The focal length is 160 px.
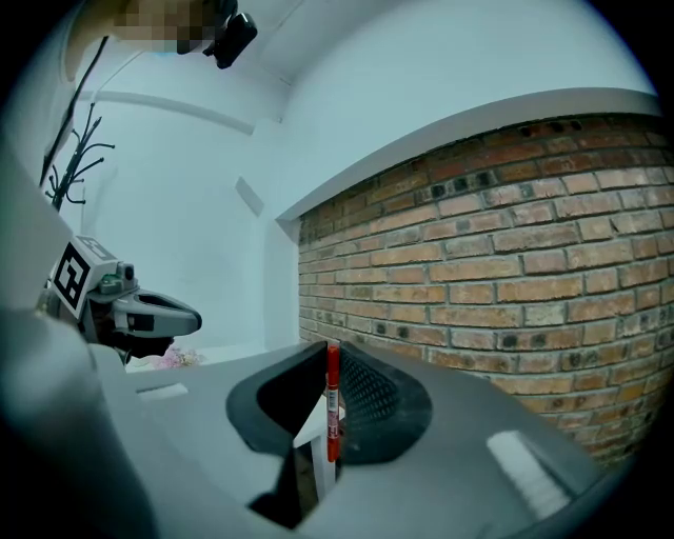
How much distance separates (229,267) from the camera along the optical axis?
2.394ft

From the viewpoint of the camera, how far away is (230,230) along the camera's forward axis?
74.7 cm

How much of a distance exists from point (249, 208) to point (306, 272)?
505 mm

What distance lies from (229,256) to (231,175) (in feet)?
1.584

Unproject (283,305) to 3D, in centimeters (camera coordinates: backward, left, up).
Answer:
(-77.7, 27.2, -20.1)

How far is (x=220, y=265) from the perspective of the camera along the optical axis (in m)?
0.703

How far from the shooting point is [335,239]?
0.663 meters

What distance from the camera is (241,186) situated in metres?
0.742

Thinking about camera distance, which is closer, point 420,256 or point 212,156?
point 420,256

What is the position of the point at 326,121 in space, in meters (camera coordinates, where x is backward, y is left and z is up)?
(-0.508, 0.041, 0.582)

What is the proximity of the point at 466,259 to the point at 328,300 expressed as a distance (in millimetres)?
516

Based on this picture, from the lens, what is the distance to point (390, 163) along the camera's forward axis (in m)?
0.420

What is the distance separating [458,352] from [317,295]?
57.2 centimetres

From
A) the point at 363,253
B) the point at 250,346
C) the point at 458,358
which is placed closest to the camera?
the point at 458,358

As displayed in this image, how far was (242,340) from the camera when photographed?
2.363 ft

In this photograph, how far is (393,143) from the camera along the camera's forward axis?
0.338 m

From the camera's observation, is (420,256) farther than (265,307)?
No

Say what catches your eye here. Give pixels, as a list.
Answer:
- pen (333, 405)
